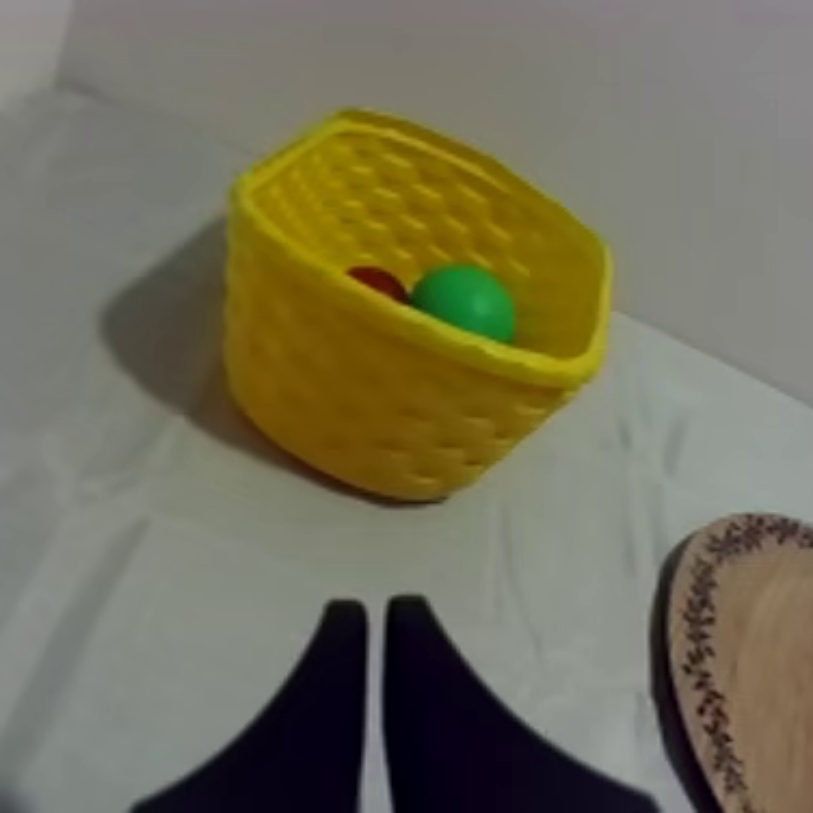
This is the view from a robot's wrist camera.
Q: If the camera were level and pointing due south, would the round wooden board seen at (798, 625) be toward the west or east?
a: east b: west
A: b
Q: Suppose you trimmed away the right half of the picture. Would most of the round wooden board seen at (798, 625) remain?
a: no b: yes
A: a
